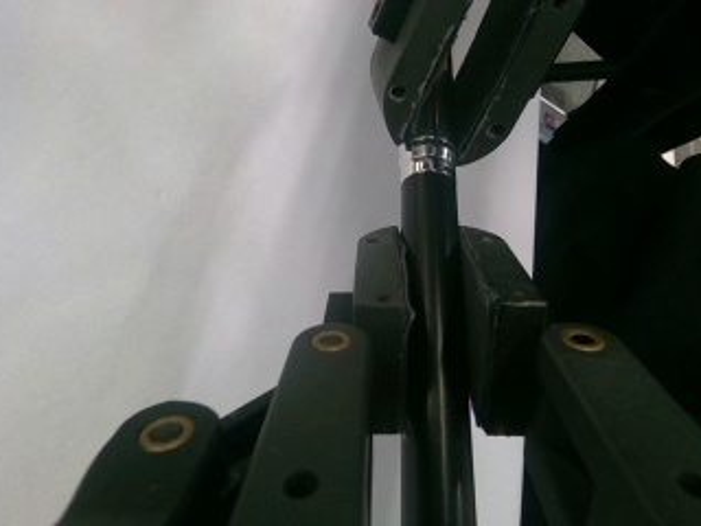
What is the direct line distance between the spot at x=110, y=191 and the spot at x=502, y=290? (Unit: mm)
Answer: 118 mm
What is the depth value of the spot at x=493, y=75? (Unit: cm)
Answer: 9.6 cm
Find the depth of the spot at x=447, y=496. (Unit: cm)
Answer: 7.3 cm
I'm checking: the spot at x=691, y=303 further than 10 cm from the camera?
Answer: Yes
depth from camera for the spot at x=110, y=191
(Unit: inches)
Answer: 5.5 in
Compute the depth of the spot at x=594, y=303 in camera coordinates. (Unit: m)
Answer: 0.217 m
